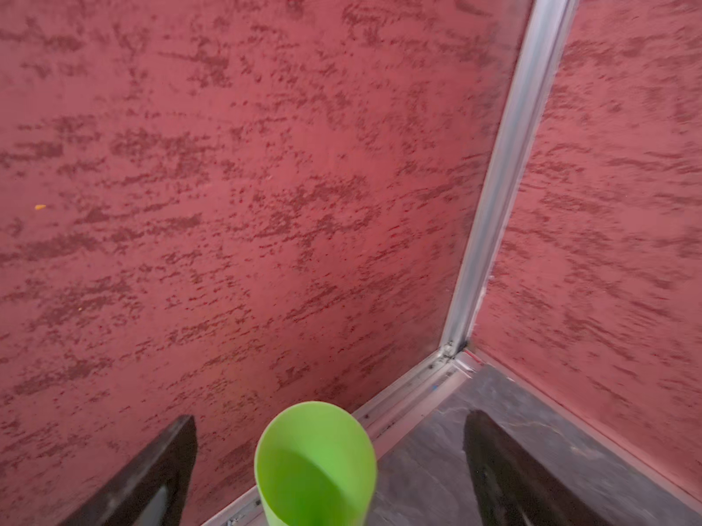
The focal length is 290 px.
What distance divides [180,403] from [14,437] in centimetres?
10.0

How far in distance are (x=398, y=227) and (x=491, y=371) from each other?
0.31m

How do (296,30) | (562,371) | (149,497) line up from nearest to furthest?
(149,497), (296,30), (562,371)

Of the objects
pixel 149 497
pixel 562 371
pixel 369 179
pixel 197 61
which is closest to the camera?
pixel 149 497

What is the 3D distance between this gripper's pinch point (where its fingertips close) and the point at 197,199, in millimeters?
162

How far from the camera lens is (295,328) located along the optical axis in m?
0.30

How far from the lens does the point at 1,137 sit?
0.12m

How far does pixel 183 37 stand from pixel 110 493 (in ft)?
0.62

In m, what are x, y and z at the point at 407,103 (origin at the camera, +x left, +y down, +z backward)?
(-0.052, -0.140, -0.280)

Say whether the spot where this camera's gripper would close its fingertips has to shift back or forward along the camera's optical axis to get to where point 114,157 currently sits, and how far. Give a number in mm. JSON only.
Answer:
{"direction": "forward", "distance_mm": 57}

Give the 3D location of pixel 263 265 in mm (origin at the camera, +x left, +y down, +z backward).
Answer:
(75, 2, -245)

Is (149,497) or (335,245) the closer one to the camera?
(149,497)

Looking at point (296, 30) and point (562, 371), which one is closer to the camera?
point (296, 30)

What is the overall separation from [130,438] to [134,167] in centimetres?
20.5

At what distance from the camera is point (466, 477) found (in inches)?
14.35

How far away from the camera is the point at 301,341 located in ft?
1.05

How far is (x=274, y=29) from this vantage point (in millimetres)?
180

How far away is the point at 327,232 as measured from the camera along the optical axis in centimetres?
27.9

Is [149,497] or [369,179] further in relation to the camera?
[369,179]

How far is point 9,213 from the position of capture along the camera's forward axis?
13.4 centimetres

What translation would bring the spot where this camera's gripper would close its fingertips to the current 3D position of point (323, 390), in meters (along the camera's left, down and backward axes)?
(0.031, 0.107, -0.292)

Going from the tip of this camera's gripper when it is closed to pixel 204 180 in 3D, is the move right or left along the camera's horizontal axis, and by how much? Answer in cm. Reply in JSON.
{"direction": "left", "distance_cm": 9.0}

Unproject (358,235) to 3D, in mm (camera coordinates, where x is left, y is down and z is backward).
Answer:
(-7, -27, -310)

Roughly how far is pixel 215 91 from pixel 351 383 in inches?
14.82

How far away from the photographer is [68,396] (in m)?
0.18

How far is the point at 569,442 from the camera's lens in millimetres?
414

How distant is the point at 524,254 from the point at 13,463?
1.874ft
